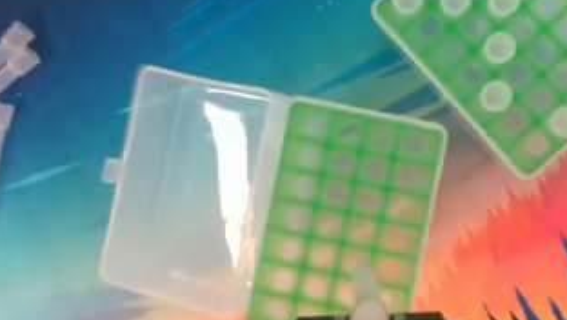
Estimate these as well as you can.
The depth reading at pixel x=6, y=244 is 60.4cm.
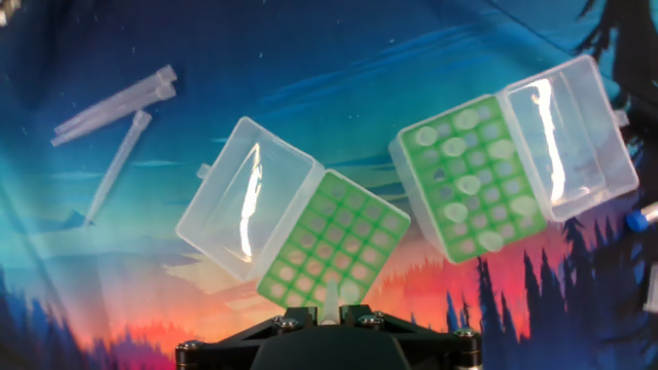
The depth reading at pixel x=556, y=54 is 51.7cm.
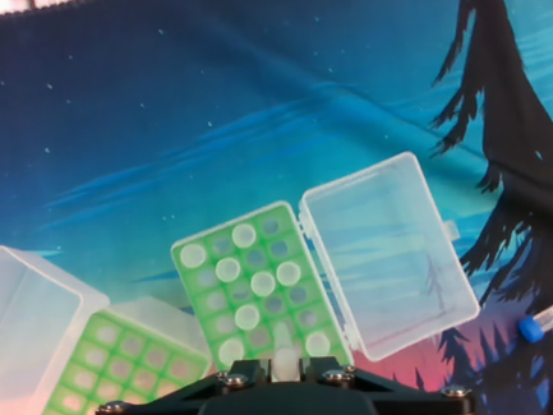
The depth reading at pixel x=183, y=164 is 52.6cm.
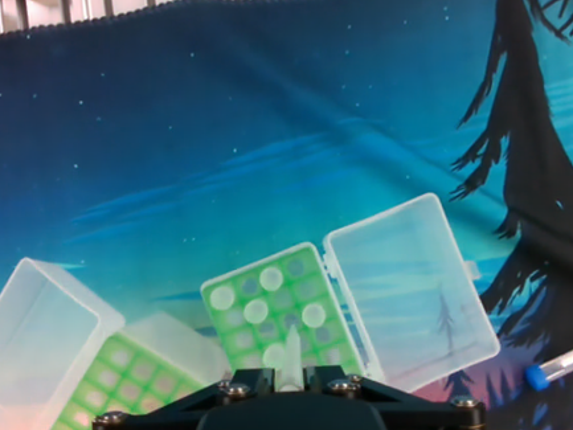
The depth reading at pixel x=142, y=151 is 55.5cm.
